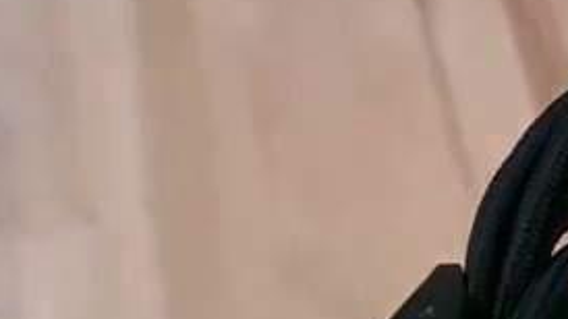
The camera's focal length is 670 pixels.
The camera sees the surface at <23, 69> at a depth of 0.49 m.
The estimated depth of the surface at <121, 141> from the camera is 0.44 m.
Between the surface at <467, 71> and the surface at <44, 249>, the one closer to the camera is the surface at <467, 71>.
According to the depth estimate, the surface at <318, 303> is 0.36 m from the camera.
